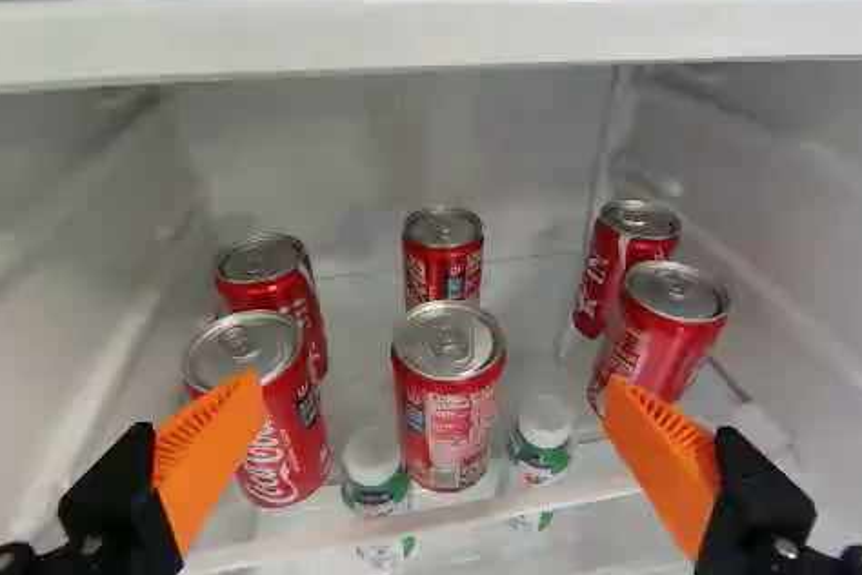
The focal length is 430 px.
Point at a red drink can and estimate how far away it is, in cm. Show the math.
Pixel: (441, 237)
Endpoints: (402, 258), (481, 258)
Apparent size = 481 − 402 = 79 px
Actual size ≈ 5.3 cm
Distance from the camera = focal length × actual size / apparent size = 430 × 5.3 / 79 = 28.8 cm
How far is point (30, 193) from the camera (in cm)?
18.2
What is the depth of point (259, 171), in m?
0.38
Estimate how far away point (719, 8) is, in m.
0.11
